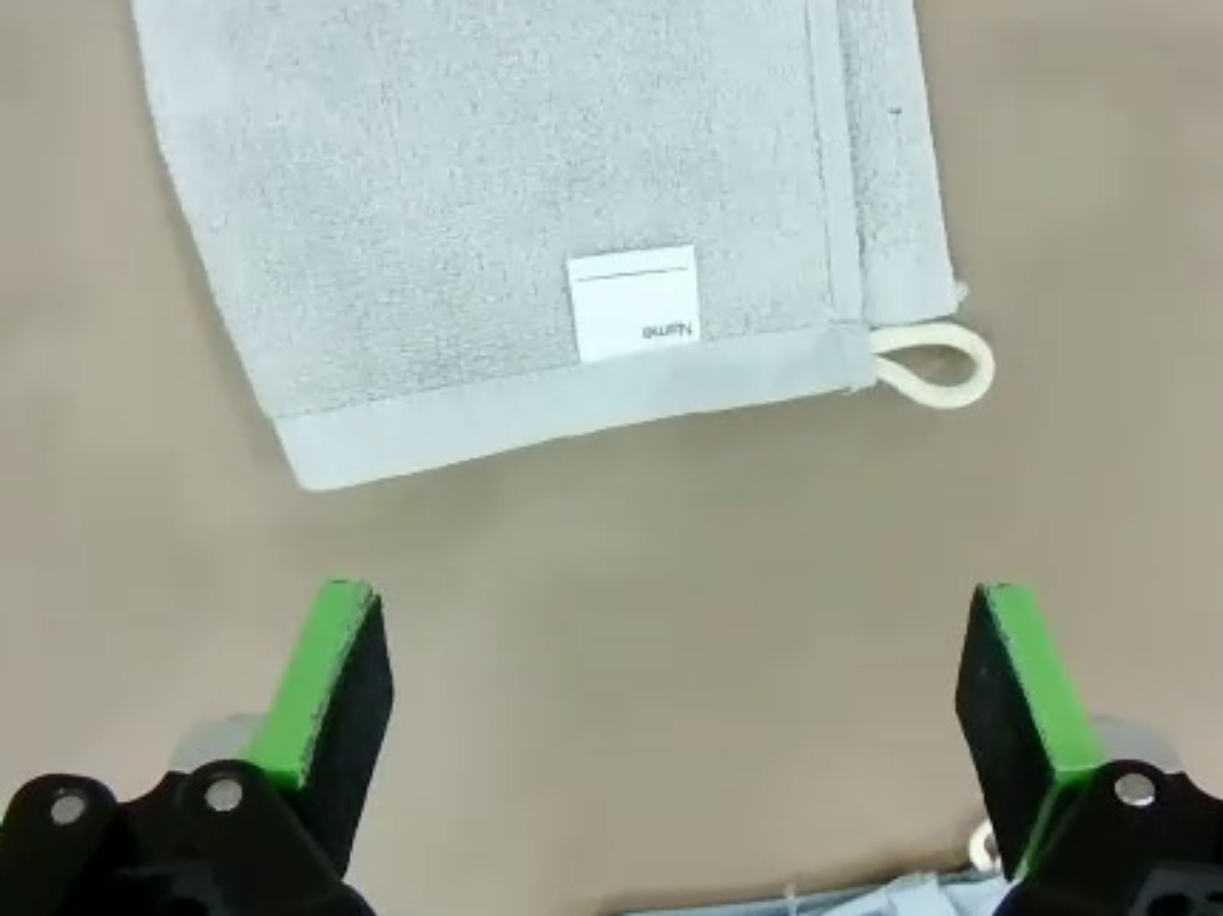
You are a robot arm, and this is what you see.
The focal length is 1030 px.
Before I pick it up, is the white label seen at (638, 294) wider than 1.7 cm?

yes

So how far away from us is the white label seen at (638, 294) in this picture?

I'd estimate 25.8 cm.

